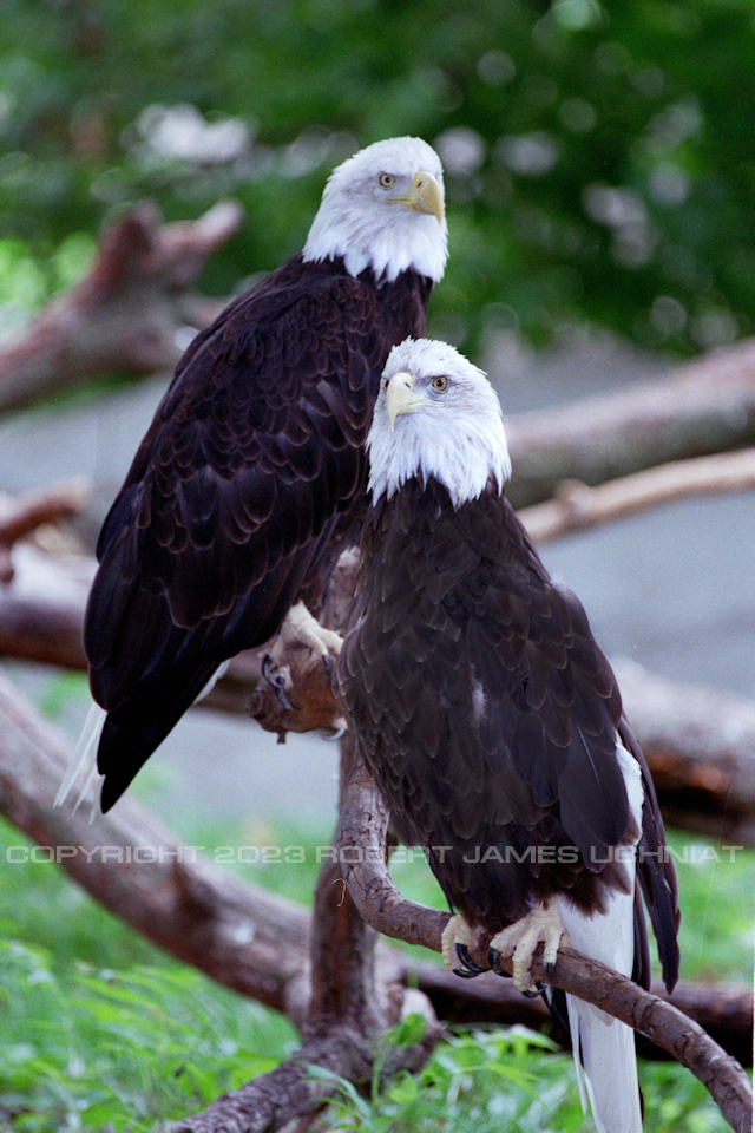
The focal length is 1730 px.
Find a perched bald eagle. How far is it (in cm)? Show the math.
Location: (257, 454)
Edges: (59, 799), (422, 143)
Size in pixels = √((422 − 59)² + (799 − 143)²) = 750 px
Real size ≈ 74.0 cm
Distance from the camera = focal length × real size ÷ size in pixels = 1730 × 74.0 ÷ 750 = 170.7 cm
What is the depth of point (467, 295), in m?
2.029
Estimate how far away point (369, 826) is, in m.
1.566
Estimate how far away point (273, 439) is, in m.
1.708
